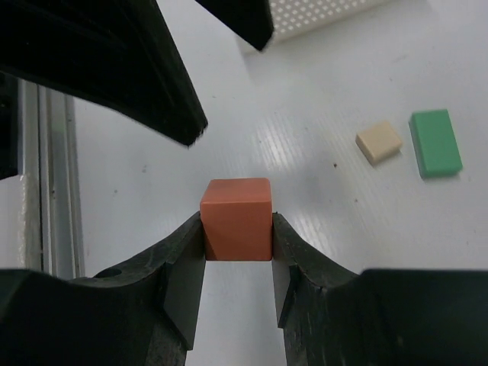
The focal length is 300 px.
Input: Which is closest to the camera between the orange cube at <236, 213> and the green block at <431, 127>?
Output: The orange cube.
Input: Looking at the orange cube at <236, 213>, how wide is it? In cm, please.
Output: Approx. 2.9 centimetres.
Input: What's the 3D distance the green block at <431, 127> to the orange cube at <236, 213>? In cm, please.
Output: Approx. 22.5 centimetres.
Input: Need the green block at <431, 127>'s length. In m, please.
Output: Approx. 0.060 metres.
